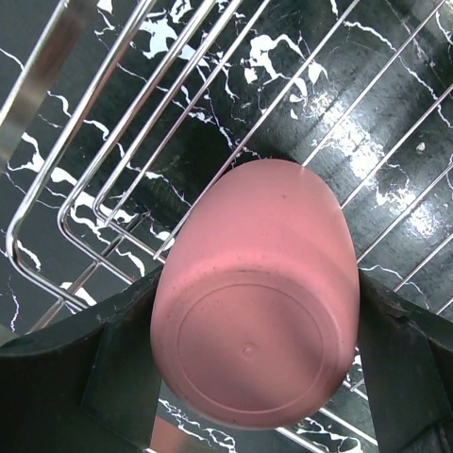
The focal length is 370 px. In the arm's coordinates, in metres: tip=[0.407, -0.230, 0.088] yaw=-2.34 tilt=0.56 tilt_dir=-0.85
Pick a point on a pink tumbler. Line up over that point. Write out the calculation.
Pink tumbler: pixel (254, 327)
Going straight down, the gripper lands at: (266, 277)
Gap right in the picture ≈ -0.005 m
Gap up in the picture ≈ 0.011 m (measured in the arm's xy plane; from this camera angle, the point appears below the landing spot)
Picture right, in the arm's axes = (cos(yaw), sin(yaw)) = (cos(-2.34), sin(-2.34)) = (-0.696, -0.718)
Picture up, in the arm's axes = (-sin(yaw), cos(yaw)) = (0.718, -0.696)
Move = gap right × picture right + gap up × picture up = -0.005 × (-0.696, -0.718) + 0.011 × (0.718, -0.696) = (0.011, -0.004) m
Goal = tip + move = (0.407, -0.230) + (0.011, -0.004) = (0.418, -0.234) m
Distance to move = √(0.011² + (-0.004)²) = 0.012 m
Already lined up (within 0.02 m)? 0.012 < 0.02, so yes
